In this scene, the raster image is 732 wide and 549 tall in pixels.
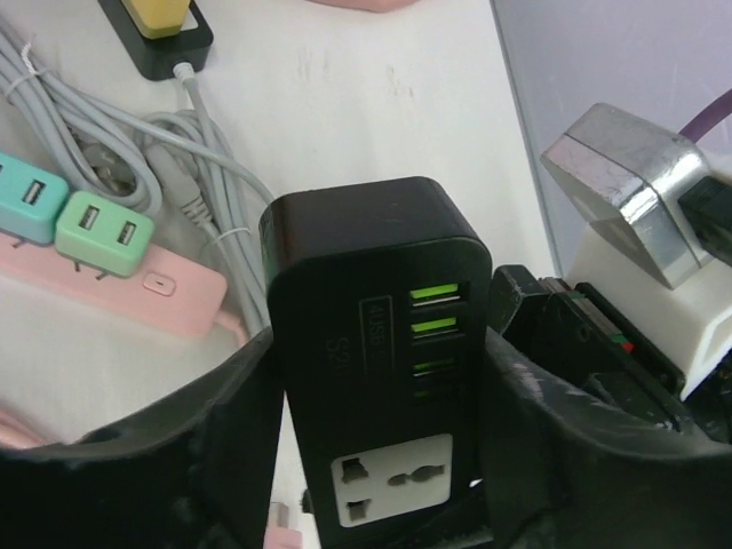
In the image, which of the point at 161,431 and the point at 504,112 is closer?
the point at 161,431

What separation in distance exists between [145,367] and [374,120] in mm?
278

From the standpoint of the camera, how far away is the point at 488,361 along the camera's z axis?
118 millimetres

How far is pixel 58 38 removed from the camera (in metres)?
0.325

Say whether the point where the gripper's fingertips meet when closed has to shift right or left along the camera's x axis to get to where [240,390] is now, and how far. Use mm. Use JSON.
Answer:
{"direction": "left", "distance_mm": 29}

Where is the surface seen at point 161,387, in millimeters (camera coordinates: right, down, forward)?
(-127, 70, 311)

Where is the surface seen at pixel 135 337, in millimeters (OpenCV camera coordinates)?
(-142, 39, 310)

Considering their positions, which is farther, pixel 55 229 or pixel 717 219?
pixel 55 229

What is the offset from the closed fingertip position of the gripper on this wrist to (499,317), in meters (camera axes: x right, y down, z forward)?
(0.042, -0.004, 0.020)

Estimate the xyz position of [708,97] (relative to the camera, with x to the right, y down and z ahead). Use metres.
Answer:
(0.330, -0.170, 0.459)

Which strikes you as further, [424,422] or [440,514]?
[440,514]

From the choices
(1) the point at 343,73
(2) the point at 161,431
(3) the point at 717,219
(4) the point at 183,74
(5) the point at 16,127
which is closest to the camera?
(2) the point at 161,431

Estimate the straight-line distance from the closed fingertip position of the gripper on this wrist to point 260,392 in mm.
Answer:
47

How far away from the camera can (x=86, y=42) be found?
33.2 centimetres

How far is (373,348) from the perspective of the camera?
10.9cm

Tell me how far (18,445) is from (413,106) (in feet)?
1.302

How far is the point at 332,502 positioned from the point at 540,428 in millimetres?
77

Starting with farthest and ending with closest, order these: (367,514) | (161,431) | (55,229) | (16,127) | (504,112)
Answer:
(504,112) → (16,127) → (55,229) → (367,514) → (161,431)

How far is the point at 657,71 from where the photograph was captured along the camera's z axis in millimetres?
497

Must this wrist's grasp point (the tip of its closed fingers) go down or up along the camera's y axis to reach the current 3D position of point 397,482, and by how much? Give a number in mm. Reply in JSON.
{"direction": "down", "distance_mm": 39}

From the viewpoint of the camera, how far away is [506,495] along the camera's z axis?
0.104 m

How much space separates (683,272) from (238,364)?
11.4 centimetres

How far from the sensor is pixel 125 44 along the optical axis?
1.111ft

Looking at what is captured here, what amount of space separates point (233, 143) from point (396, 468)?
0.300 metres

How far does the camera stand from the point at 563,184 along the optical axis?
0.137m

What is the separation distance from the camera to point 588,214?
13.8 centimetres

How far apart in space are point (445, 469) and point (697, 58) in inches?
20.28
